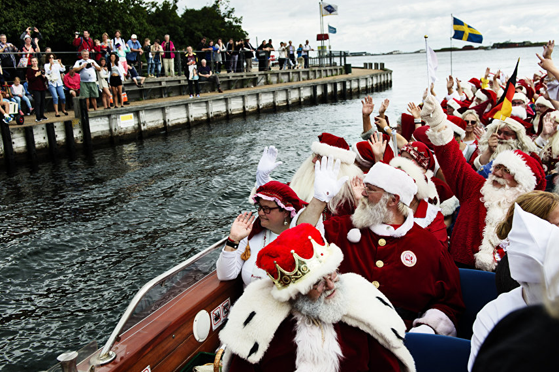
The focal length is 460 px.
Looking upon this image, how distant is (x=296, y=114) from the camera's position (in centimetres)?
2328

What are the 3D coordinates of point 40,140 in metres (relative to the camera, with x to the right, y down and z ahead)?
(-6.73, -1.27, 12.98)

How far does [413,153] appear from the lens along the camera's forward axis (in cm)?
375

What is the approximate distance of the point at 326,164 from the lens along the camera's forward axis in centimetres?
334

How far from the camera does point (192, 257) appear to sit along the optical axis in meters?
3.06

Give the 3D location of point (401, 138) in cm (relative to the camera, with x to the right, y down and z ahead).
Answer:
(133, -51, 495)

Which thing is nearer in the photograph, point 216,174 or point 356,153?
point 356,153

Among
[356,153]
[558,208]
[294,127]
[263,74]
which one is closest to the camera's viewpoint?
[558,208]

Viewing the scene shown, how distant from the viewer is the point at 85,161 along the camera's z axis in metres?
13.1

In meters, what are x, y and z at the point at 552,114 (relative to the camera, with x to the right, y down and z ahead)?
(2.90, -0.76, 4.82)

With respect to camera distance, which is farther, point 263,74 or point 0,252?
point 263,74

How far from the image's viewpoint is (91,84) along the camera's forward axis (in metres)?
14.1

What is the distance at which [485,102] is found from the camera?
8490 mm

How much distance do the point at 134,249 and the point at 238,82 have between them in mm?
17139

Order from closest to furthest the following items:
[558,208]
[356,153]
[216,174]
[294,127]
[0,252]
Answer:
1. [558,208]
2. [356,153]
3. [0,252]
4. [216,174]
5. [294,127]

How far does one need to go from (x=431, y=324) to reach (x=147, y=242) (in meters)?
5.90

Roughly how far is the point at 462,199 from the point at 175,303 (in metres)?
2.32

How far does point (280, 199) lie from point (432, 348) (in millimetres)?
1261

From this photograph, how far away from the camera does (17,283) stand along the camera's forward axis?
628 centimetres

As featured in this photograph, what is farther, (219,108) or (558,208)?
(219,108)

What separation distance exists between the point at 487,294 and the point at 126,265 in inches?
211

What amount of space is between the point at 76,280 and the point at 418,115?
493cm

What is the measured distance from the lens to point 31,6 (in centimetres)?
2446
